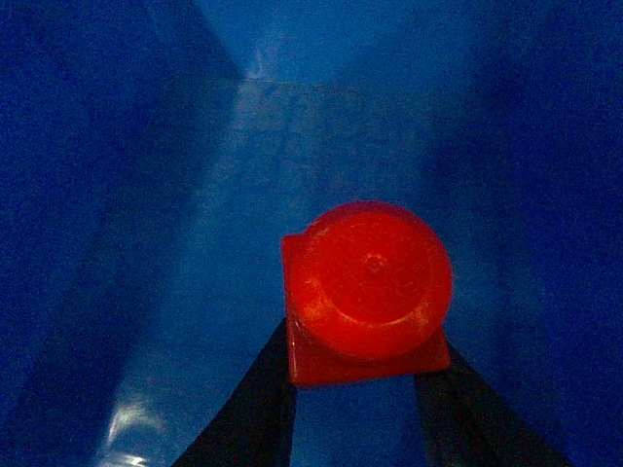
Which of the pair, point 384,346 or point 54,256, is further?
point 54,256

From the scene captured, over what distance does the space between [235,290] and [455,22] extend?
0.27 m

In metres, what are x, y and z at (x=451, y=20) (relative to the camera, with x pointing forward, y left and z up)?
(0.305, -0.106, 0.174)

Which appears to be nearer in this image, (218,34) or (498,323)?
(498,323)

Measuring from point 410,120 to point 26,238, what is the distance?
11.66 inches

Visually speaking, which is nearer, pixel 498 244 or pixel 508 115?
pixel 498 244

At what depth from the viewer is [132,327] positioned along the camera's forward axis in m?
0.25

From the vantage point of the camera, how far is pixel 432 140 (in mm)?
331

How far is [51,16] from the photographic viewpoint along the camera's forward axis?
0.717 ft

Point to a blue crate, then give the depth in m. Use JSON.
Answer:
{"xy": [196, 195], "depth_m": 0.300}

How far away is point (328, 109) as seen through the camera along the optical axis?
0.35 meters

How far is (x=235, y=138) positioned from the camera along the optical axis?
0.33 m

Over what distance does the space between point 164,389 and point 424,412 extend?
0.19 meters

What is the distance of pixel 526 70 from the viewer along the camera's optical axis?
1.016ft

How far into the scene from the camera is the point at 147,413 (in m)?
0.22

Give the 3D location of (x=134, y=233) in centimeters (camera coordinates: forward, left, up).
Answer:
(28.2, 13.3, 0.4)

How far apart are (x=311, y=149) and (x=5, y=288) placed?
225mm

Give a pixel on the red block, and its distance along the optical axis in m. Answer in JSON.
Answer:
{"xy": [365, 293], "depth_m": 0.069}

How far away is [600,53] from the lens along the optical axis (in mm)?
225
